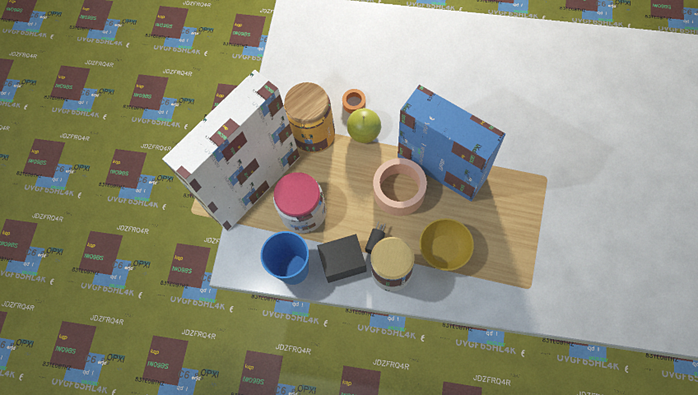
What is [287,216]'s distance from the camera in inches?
43.63

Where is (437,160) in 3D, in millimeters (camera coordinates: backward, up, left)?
(-1124, 68, -160)

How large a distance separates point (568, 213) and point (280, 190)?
54.3 cm

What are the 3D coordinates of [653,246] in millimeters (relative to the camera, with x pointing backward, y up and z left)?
(-1145, -90, -562)

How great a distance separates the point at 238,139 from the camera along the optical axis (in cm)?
99.0

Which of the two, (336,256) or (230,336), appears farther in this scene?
(230,336)

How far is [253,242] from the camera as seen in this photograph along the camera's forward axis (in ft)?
3.894

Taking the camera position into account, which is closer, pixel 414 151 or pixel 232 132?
pixel 232 132

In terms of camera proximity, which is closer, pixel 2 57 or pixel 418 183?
pixel 418 183

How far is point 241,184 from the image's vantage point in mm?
1109

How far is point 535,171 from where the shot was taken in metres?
1.207

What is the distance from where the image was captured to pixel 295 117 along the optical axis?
1.118 metres

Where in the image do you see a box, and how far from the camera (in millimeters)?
(447,141), 1038 millimeters

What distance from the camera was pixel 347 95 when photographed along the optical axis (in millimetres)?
1264

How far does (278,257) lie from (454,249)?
1.074ft

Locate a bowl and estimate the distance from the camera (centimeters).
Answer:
[446, 244], 116.1 centimeters

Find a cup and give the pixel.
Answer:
(286, 257)

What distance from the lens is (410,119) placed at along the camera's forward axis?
1.053 meters

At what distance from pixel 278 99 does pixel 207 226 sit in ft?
3.601

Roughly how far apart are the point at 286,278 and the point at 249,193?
19.9 cm
